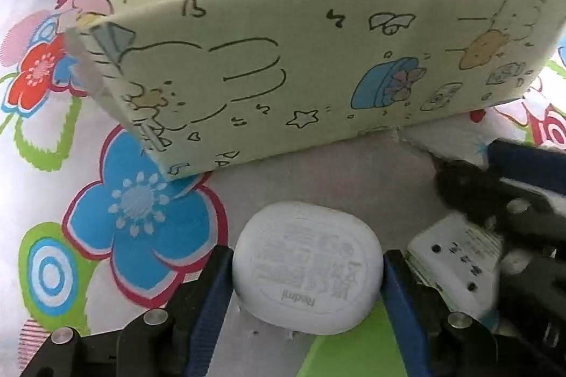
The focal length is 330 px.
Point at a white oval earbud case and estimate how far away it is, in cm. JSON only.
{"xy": [306, 270], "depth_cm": 10.2}
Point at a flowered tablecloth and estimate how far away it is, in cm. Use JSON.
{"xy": [48, 223], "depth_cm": 13.5}
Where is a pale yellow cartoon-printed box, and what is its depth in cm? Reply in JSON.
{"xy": [329, 62], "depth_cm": 9.8}
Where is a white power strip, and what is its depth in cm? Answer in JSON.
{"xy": [458, 268], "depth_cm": 11.5}
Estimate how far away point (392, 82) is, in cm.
11.8
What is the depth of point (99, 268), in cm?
13.0
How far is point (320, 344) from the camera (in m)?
0.121
